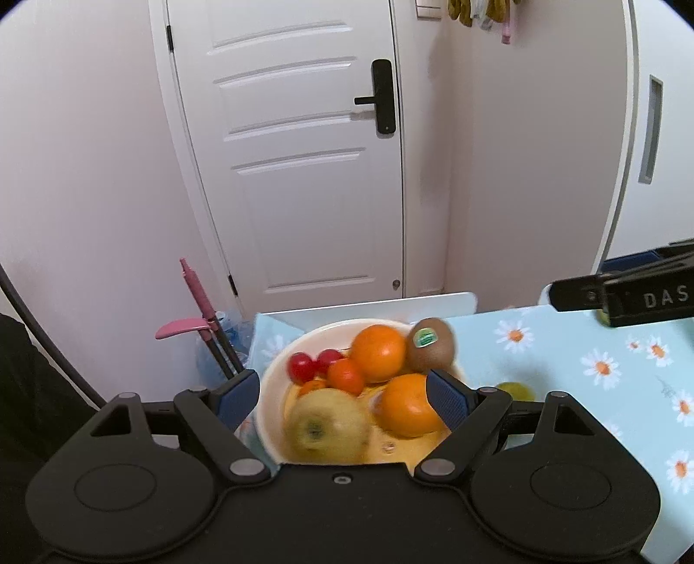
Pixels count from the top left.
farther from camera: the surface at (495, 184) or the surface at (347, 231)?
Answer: the surface at (347, 231)
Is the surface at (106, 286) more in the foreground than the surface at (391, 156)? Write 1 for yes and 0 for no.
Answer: 1
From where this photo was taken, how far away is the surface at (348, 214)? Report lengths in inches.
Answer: approximately 48.6 in
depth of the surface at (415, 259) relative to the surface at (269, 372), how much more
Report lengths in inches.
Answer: approximately 41.7 in
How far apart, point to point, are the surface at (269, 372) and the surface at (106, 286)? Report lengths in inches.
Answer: approximately 23.9 in
